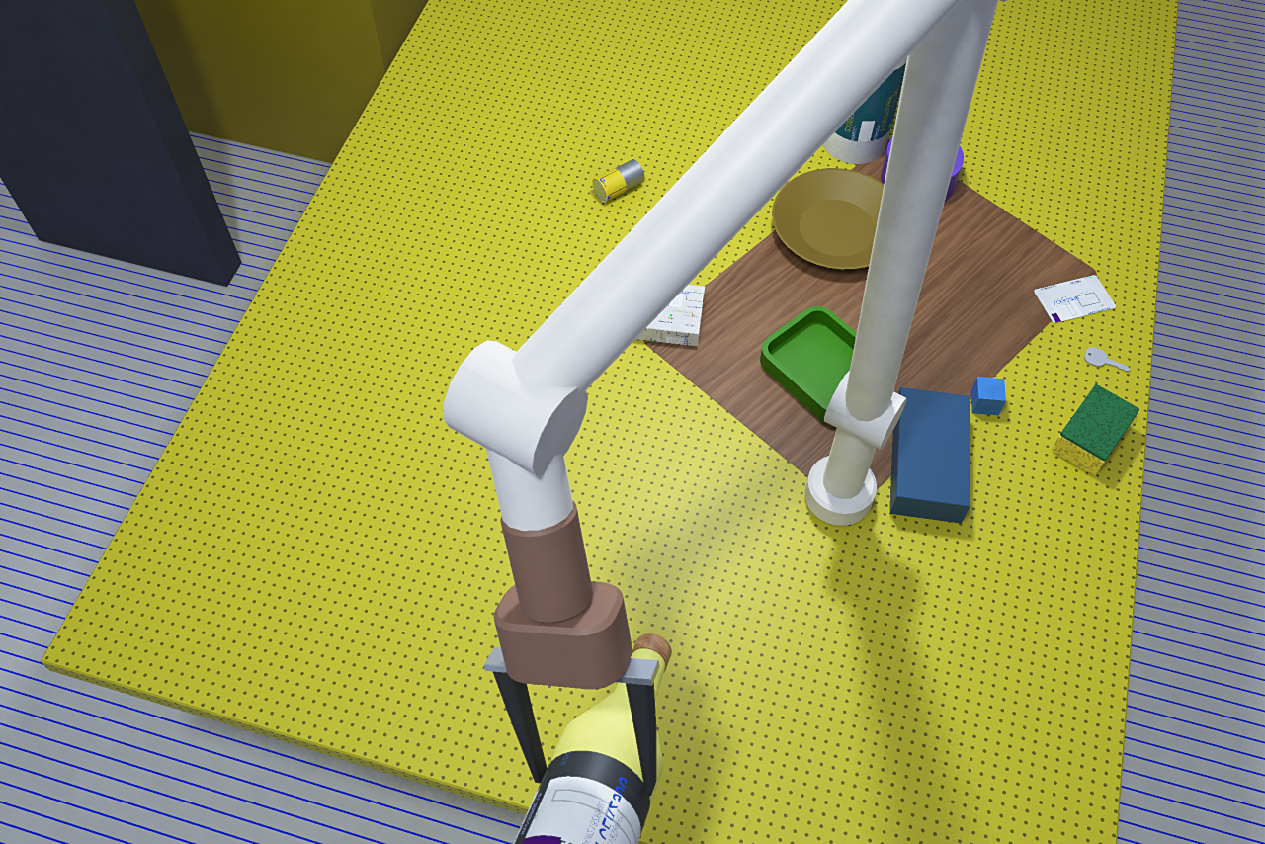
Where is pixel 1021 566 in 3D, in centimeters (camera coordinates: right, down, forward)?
(41.6, 15.5, 128.8)

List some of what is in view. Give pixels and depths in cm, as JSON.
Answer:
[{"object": "card", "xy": [1074, 298], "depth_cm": 148.2}, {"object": "box", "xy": [931, 457], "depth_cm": 131.3}]

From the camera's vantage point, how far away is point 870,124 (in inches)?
60.76

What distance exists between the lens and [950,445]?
4.335ft

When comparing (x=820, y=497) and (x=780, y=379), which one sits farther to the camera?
(x=780, y=379)

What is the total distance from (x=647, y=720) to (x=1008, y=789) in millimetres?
549

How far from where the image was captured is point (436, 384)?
4.621 feet

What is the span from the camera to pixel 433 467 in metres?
1.348

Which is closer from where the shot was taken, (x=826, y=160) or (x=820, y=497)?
(x=820, y=497)

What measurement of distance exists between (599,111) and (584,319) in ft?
3.499

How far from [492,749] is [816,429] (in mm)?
509

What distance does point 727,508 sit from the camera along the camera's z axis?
4.341 ft

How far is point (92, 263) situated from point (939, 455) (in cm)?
179.1

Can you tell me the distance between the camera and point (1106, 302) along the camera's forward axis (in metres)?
1.479

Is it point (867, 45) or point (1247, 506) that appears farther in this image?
point (1247, 506)

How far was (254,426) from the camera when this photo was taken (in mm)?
1376

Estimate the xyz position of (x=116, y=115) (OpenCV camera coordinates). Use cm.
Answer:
(-85.5, -50.8, 199.3)

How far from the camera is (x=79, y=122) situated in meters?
2.037
